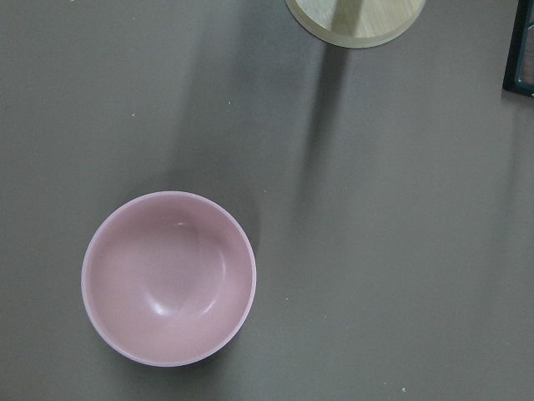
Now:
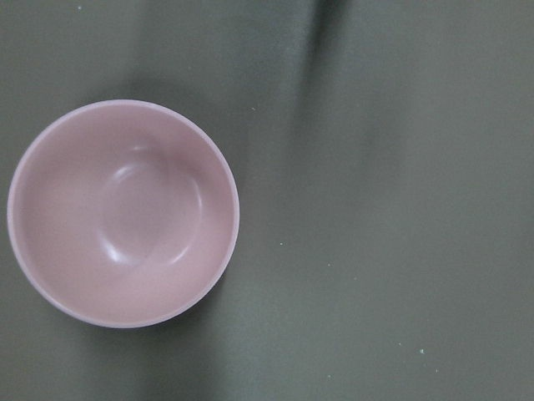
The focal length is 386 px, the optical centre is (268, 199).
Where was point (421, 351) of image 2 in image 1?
[403, 389]
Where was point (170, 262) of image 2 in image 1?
[198, 314]
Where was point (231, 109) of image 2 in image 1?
[247, 192]
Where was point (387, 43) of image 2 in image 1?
[367, 141]
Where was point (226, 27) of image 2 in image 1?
[244, 130]
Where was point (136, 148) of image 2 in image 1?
[173, 222]
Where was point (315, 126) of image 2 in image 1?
[313, 204]
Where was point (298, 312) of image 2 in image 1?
[301, 355]
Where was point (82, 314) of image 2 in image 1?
[134, 356]
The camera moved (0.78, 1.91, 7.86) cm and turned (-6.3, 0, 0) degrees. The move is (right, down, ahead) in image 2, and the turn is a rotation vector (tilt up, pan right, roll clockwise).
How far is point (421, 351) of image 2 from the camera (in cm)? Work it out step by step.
Same point in image 1: (403, 389)
Lens distortion: small
Without the rotation = (403, 389) rotated by (6.3, 0, 0) degrees = (397, 339)
Shift in x = 397 - 421 = -24 px
Pixels from centre = 397 - 268 = 129 px
Depth = (focal length × move right - pixels from centre × move ahead) / shift = (386 × 0.78 - 129 × 7.86) / (-24) = (301.08 - 1013.94) / (-24) = -712.86 / (-24) = 29.7 cm
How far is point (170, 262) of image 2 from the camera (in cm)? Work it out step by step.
Same point in image 1: (198, 314)
Lens distortion: small
Without the rotation = (198, 314) rotated by (6.3, 0, 0) degrees = (200, 269)
Shift in x = 200 - 170 = 30 px
Pixels from centre = 200 - 268 = -68 px
Depth = (focal length × move right - pixels from centre × move ahead) / shift = (386 × 0.78 - (-68) × 7.86) / 30 = (301.08 - (-534.48)) / 30 = 835.56 / 30 = 27.9 cm
